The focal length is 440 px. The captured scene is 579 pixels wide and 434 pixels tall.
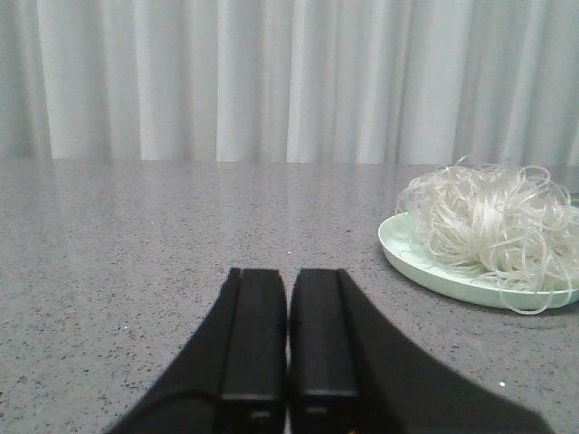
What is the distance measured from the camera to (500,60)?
78.3 centimetres

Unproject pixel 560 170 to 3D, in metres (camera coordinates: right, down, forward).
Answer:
(0.480, -0.047, 0.795)

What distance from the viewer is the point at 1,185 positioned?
2.042 feet

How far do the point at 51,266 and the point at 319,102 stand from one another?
1.717 ft

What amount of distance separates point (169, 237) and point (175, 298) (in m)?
0.13

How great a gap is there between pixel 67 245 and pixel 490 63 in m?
0.72

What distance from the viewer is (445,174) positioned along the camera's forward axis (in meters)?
0.41

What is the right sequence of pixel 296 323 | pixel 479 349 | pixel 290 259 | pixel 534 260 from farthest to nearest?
1. pixel 290 259
2. pixel 534 260
3. pixel 479 349
4. pixel 296 323

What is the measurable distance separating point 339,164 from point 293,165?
86mm

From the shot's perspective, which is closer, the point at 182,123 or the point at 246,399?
the point at 246,399

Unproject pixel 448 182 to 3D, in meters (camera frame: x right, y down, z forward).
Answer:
(0.141, -0.013, 0.397)

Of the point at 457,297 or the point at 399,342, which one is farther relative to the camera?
the point at 457,297

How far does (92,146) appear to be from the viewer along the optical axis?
2.578 ft

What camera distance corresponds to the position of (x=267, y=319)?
0.303 ft

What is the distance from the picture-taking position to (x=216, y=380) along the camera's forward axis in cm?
7.2

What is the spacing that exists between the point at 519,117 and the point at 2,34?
0.89 meters

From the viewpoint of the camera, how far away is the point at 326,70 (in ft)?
2.52

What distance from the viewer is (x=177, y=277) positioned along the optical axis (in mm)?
373

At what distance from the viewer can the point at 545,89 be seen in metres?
0.80

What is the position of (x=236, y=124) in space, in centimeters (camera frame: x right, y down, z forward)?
(-9.4, -12.8, 77.8)

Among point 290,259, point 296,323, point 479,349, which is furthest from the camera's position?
point 290,259

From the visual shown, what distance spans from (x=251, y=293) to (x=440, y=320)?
0.25 meters

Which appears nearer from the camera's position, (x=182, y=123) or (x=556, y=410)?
(x=556, y=410)
